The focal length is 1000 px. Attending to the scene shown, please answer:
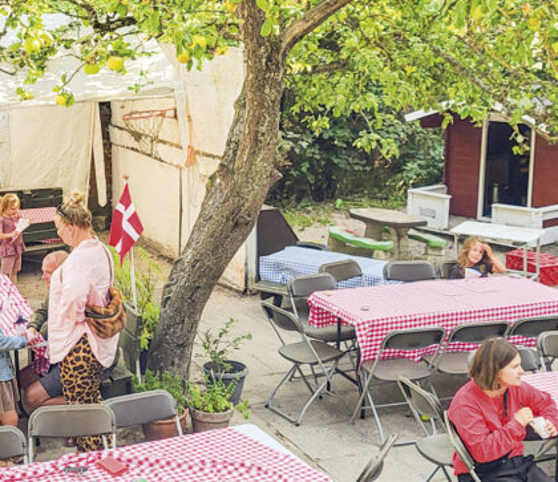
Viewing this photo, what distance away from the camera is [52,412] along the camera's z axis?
20.3ft

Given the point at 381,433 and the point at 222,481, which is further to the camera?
the point at 381,433

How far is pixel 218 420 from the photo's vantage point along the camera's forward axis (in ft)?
24.6

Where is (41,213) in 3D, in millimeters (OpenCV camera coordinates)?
(-3149, -371, 13090)

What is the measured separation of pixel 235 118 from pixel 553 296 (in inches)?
129

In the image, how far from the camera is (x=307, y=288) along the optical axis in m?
9.41

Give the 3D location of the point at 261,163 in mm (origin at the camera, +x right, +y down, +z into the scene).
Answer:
(-143, -605, 7871)

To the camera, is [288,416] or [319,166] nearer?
[288,416]

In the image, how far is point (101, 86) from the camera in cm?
1004

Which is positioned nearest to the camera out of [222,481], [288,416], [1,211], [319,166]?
[222,481]

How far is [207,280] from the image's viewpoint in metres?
8.19

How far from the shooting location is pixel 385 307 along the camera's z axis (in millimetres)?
8610

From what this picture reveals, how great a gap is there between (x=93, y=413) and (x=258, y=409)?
8.50ft

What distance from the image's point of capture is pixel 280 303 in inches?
416

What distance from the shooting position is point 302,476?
17.8 ft

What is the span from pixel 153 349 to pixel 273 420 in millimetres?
1158

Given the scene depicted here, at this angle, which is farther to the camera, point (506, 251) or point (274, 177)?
point (506, 251)

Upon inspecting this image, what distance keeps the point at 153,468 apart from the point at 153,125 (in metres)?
8.25

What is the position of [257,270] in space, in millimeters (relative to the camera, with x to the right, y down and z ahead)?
(-266, 349, 11979)

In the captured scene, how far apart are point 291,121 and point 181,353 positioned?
1095 centimetres

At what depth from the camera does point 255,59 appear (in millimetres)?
7577

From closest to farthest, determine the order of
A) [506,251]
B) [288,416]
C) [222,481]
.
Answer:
[222,481], [288,416], [506,251]

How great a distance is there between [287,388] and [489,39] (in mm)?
3800
